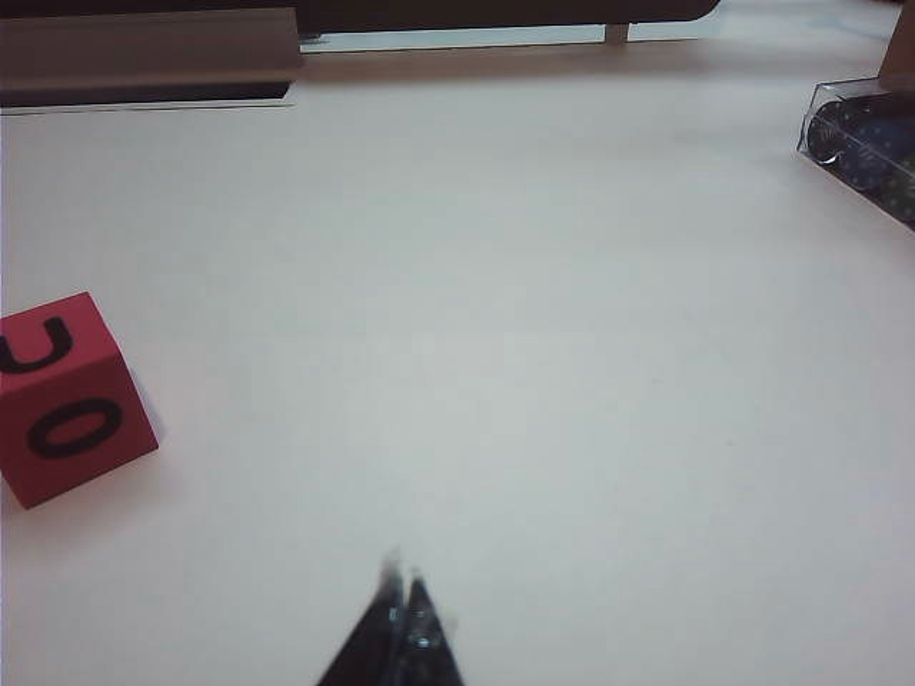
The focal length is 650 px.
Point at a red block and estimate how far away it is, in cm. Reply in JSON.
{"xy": [75, 422], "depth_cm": 23.8}
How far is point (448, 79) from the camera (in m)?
0.62
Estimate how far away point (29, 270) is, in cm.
37.5
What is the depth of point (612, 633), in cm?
20.0
